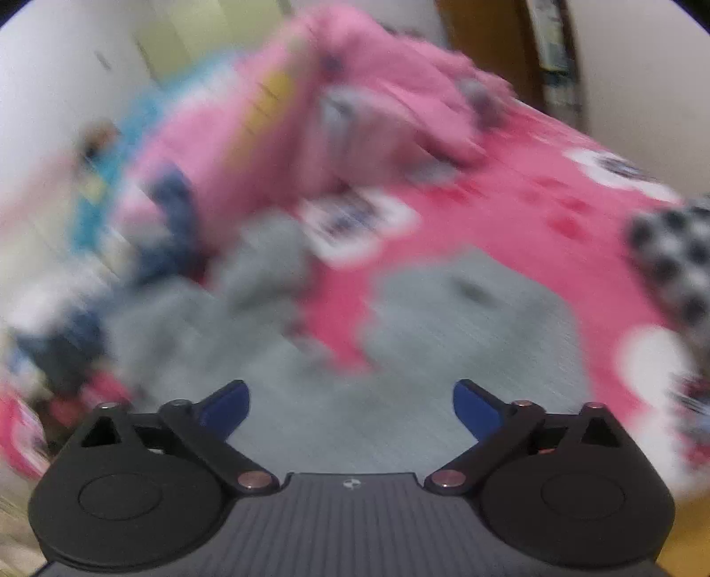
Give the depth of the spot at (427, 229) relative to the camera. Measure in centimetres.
53.1 centimetres

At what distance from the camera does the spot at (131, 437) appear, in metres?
0.063 metres

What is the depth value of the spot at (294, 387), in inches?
14.6 inches

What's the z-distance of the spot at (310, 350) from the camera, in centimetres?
40.7 centimetres

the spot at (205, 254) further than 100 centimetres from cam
No

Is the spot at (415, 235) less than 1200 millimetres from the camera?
Yes

